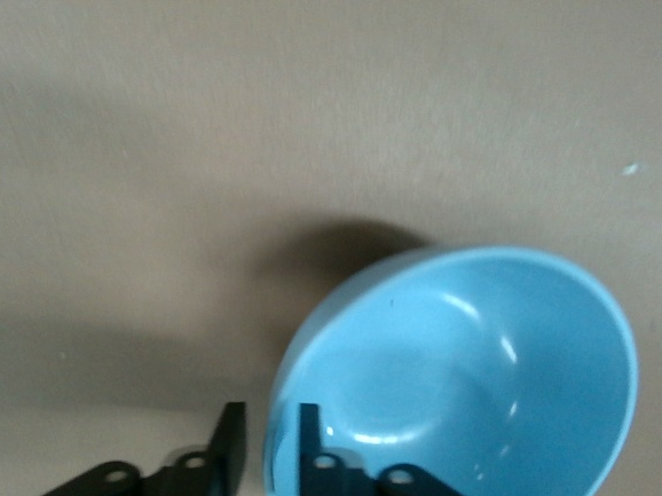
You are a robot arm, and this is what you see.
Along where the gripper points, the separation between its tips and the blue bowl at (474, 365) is 0.027m.
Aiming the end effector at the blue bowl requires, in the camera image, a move up.
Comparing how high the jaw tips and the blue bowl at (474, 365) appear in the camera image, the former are lower.
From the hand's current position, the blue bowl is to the right.
